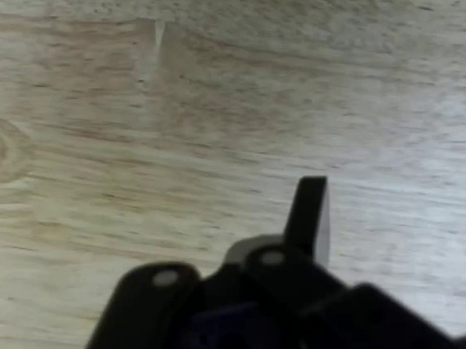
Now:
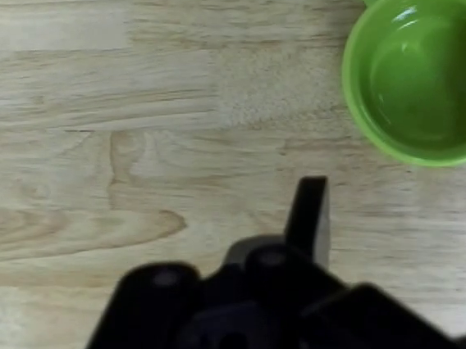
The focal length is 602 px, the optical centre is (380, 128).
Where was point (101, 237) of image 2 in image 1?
out of view
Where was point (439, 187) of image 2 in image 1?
[185, 108]
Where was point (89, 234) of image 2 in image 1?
out of view
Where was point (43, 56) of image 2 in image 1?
out of view
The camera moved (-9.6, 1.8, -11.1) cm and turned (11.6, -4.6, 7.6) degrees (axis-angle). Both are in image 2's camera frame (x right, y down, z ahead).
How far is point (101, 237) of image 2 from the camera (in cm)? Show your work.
Same point in image 1: out of view, so can't triangulate
Depth by eye ≈ 38.6 cm
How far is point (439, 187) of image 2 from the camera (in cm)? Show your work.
Same point in image 1: (185, 108)
Lens distortion: small
With the camera's turn undone = (185, 108) rotated by (-11.6, 4.6, -7.6) degrees = (241, 253)
Parallax in x = 241 - 439 = -198 px
Pixels from centre = 241 - 380 = -139 px
Depth = (focal length · move right - pixels from centre · move ahead) / parallax = (602 · (-9.6) - (-139) · (-11.1)) / (-198) = (-5779.2 - 1542.9) / (-198) = -7322.1 / (-198) = 37.0 cm
